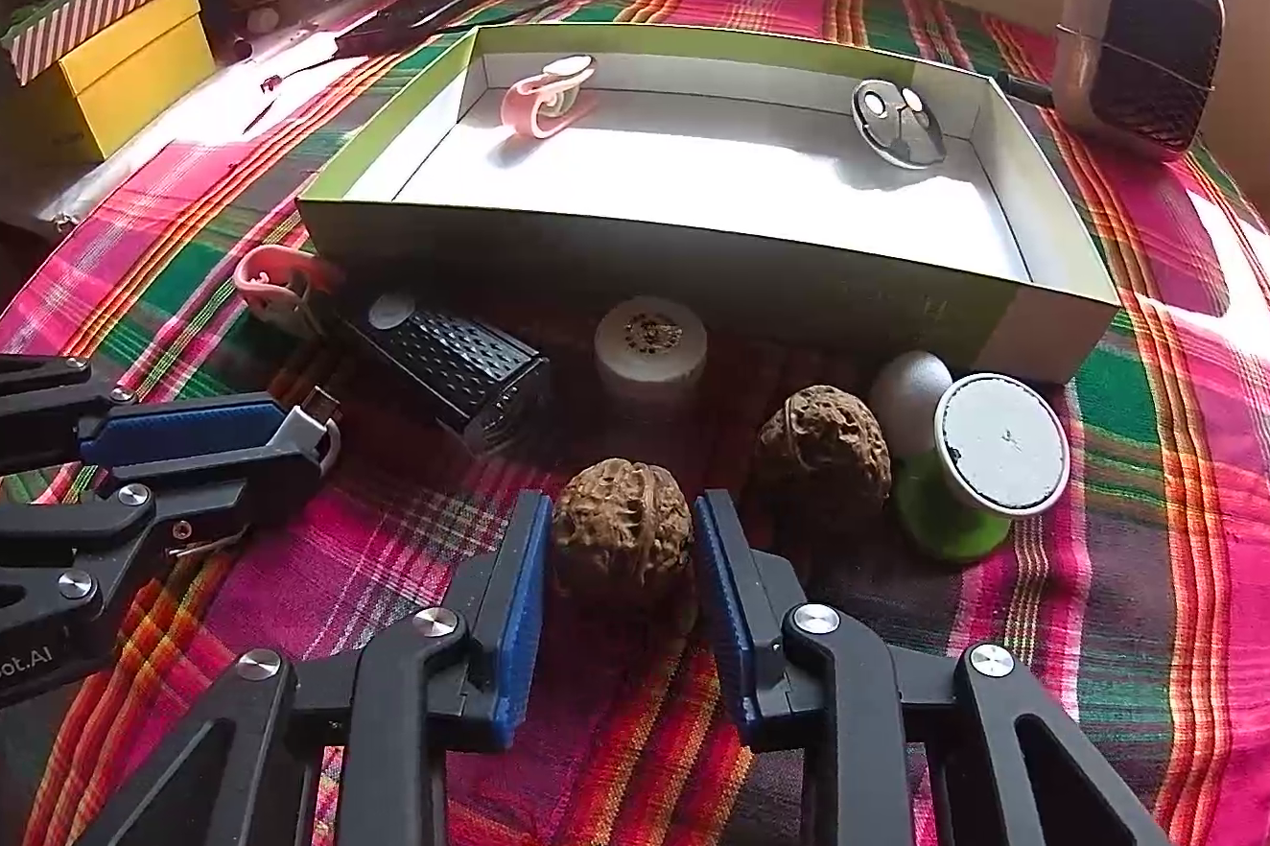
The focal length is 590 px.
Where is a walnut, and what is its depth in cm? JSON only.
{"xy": [623, 516], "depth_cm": 10.7}
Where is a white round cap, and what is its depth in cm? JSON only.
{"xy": [1001, 443], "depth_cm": 10.1}
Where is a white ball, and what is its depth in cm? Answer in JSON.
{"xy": [905, 390], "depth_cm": 12.1}
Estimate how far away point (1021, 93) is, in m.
0.277
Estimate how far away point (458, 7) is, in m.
0.365
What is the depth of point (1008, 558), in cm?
11.3
